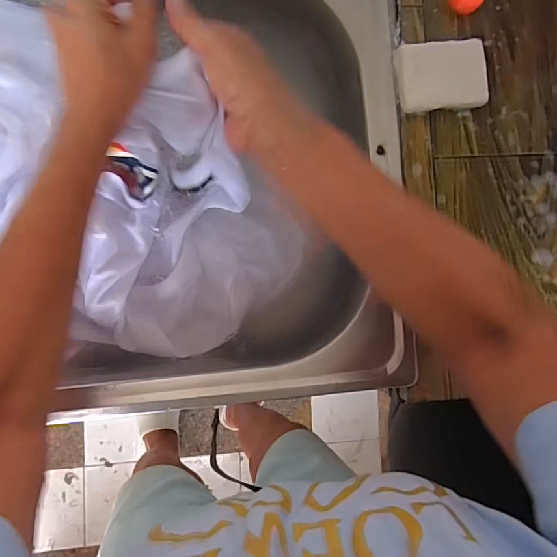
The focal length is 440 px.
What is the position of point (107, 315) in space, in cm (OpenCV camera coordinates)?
(-15.2, 3.3, 38.5)

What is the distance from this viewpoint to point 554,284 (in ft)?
1.398

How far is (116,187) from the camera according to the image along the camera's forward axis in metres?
0.391

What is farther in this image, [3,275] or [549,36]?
[549,36]

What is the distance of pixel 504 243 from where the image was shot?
41.4 cm

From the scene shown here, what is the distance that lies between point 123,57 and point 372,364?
0.309 meters

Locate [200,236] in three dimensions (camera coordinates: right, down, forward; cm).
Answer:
(-7.5, -4.0, 41.8)

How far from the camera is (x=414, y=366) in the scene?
391 mm

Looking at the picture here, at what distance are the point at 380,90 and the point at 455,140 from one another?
0.274ft

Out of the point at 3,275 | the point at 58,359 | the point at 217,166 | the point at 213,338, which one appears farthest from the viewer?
the point at 213,338

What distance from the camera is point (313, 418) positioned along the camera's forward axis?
1.224 metres

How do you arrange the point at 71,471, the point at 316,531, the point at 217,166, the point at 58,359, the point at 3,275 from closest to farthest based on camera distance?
1. the point at 316,531
2. the point at 3,275
3. the point at 58,359
4. the point at 217,166
5. the point at 71,471

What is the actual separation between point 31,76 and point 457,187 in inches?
15.76

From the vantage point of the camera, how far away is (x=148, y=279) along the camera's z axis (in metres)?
0.402

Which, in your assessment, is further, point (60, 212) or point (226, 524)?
point (60, 212)

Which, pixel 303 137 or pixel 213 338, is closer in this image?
pixel 303 137

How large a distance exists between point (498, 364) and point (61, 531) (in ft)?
3.747

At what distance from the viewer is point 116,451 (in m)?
1.123

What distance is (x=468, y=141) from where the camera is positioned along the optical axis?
41.2cm

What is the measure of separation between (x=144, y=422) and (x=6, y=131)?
873 millimetres

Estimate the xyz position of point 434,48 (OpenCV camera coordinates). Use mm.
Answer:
(136, -202, 392)

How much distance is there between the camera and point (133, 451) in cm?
113.5

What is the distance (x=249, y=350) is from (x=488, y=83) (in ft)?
1.119
